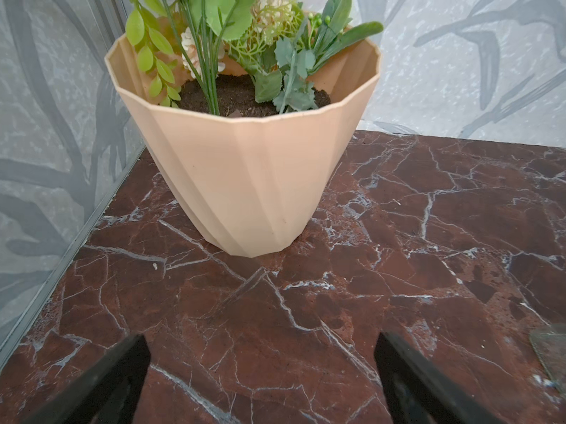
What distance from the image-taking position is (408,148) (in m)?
0.421

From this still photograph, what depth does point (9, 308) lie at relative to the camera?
0.797ft

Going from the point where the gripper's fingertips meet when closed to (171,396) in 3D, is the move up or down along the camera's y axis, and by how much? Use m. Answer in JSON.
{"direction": "down", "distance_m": 0.097}

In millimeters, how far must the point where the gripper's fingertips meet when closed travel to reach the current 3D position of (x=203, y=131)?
101

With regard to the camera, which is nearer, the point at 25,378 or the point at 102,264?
the point at 25,378

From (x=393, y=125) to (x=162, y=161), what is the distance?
429 mm

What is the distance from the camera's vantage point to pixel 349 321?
24.6 cm

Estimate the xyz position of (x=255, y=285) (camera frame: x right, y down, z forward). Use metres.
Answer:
(-0.031, 0.075, 0.258)

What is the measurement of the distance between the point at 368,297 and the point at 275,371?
0.390 ft

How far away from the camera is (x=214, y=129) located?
122 mm

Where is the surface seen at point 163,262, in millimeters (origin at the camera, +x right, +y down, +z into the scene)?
(-139, 55, 263)

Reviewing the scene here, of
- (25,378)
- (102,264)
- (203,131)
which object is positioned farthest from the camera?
(102,264)

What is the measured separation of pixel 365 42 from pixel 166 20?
15.5 cm

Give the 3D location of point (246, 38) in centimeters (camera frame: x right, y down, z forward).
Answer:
(-2.9, -12.4, 17.8)

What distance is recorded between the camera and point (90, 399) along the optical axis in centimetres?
6.1

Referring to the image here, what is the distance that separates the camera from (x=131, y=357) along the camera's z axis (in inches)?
3.15

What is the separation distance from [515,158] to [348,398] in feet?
1.475

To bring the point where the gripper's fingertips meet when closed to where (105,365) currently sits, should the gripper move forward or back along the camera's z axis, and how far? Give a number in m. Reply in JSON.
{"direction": "back", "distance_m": 0.025}

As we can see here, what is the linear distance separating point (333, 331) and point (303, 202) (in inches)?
5.04

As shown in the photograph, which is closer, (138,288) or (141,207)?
(138,288)

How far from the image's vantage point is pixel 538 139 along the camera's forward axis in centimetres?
46.5

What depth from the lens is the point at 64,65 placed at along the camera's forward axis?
0.284 metres

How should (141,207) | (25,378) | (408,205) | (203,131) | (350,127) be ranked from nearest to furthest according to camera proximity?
1. (203,131)
2. (350,127)
3. (25,378)
4. (141,207)
5. (408,205)

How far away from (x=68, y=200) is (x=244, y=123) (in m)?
0.340

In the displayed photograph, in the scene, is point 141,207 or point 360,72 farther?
point 141,207

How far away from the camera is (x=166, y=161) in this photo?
0.518ft

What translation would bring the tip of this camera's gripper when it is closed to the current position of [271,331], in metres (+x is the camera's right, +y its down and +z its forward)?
(-0.003, 0.060, 0.138)
